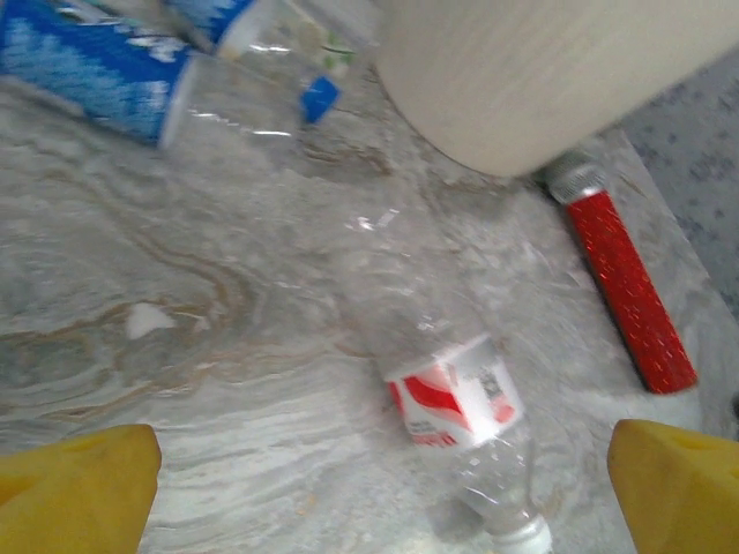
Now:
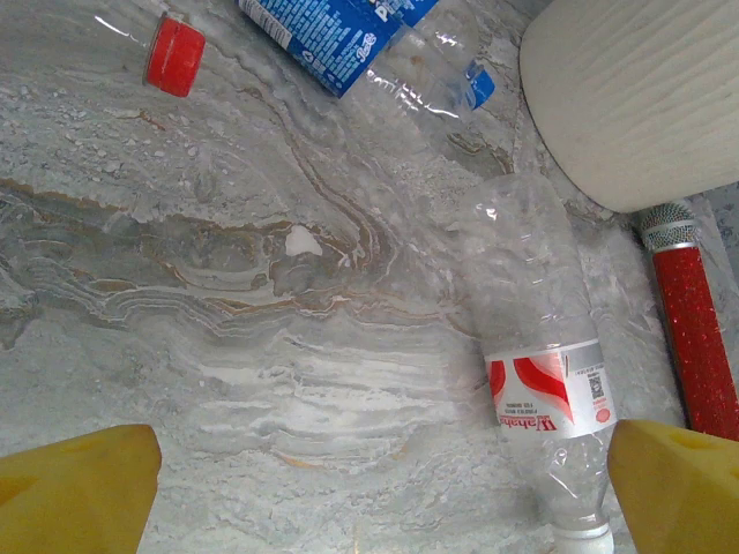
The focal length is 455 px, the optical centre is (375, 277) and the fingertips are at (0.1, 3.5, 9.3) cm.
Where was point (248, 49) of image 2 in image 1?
[43, 129]
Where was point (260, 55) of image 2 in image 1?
[58, 133]
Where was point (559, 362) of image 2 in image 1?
[444, 374]
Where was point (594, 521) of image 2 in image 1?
[525, 518]
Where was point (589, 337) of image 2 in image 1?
[477, 335]
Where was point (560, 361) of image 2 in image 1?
[445, 372]
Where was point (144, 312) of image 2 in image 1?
out of view
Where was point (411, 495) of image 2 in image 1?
[328, 545]
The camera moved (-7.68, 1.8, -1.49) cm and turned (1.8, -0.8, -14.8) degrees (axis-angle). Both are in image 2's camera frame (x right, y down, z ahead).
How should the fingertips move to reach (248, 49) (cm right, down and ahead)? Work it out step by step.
Same point in image 1: (43, 129)
Lens distortion: small
Corrected for the turn = (43, 129) rotated by (-1.8, 0.8, 14.8) degrees = (102, 69)
Shift in x = 102 - 248 = -146 px
Pixels from centre = 102 - 375 = -273 px
Depth = (focal length * move right - pixels from centre * move ahead) / shift = (455 * (-7.68) - (-273) * (-1.49)) / (-146) = (-3494.4 - 406.77) / (-146) = -3901.17 / (-146) = 26.7 cm
Right of the camera ~ -7.5 cm
Down from the camera ~ -13.6 cm
From the fingertips = (right, down, depth) - fingertips = (-7.5, -13.6, 26.7) - (0.1, 3.5, 9.3) = (-7.6, -17.1, 17.4) cm
If I closed now, would that point be between the fingertips? no
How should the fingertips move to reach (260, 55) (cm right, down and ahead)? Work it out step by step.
Same point in image 1: (58, 133)
Lens distortion: small
Corrected for the turn = (58, 133) rotated by (-1.8, 0.8, 14.8) degrees = (115, 76)
Shift in x = 115 - 260 = -145 px
Pixels from centre = 115 - 375 = -260 px
Depth = (focal length * move right - pixels from centre * move ahead) / shift = (455 * (-7.68) - (-260) * (-1.49)) / (-145) = (-3494.4 - 387.4) / (-145) = -3881.8 / (-145) = 26.8 cm
Right of the camera = (x - centre x) * depth / focal length = (260 - 375) * 26.8 / 455 = -6.8 cm
Down from the camera = (y - centre y) * depth / focal length = (55 - 277) * 26.8 / 455 = -13.1 cm
From the fingertips = (right, down, depth) - fingertips = (-6.8, -13.1, 26.8) - (0.1, 3.5, 9.3) = (-6.9, -16.6, 17.5) cm
If I closed now, would that point be between the fingertips? no
